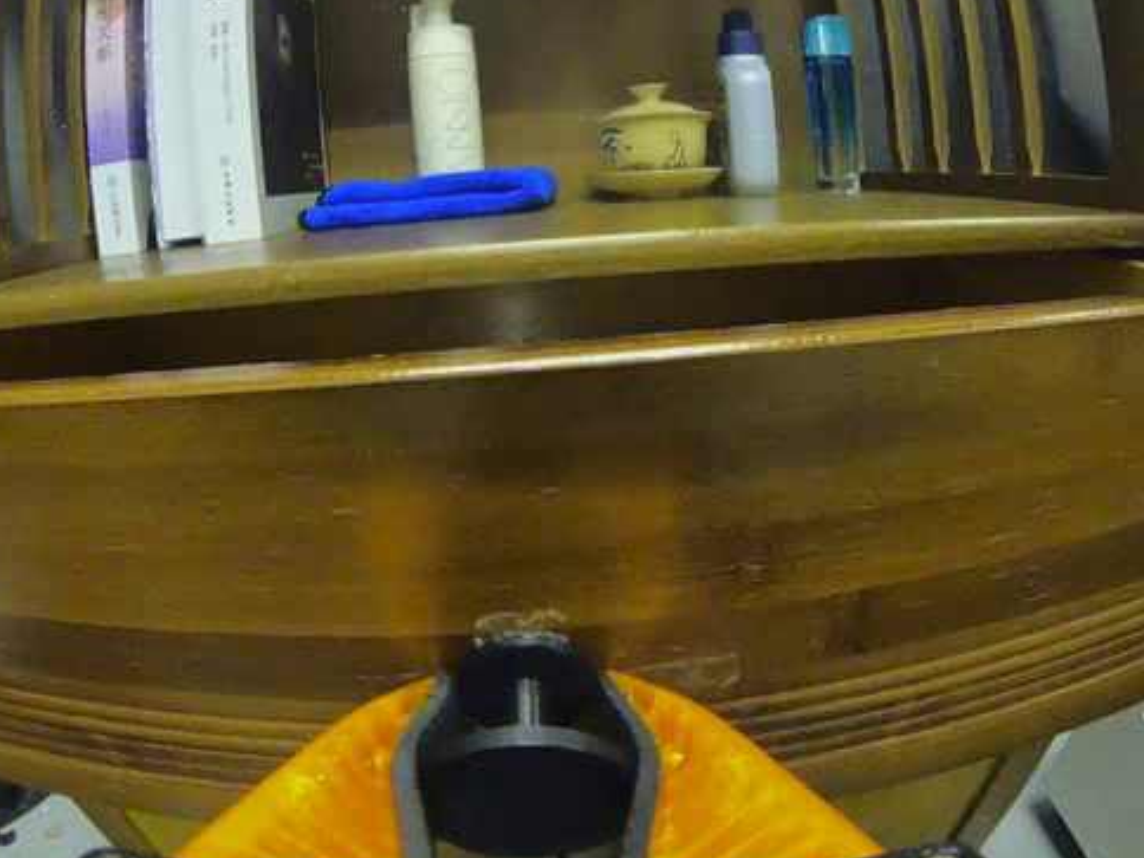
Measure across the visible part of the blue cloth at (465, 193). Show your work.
Real size ≈ 14.4 cm
Edge pixels: (309, 209), (556, 184)
Apparent size = sqrt((556 - 309)^2 + (209 - 184)^2) = 248 px
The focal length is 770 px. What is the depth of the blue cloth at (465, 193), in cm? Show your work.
Depth = focal length * real size / apparent size = 770 * 14.4 / 248 = 44.7 cm
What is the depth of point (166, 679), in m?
0.141
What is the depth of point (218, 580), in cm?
13.4
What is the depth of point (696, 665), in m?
0.138
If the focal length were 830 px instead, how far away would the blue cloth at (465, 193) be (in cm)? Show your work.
Depth = focal length * real size / apparent size = 830 * 14.4 / 248 = 48.2 cm
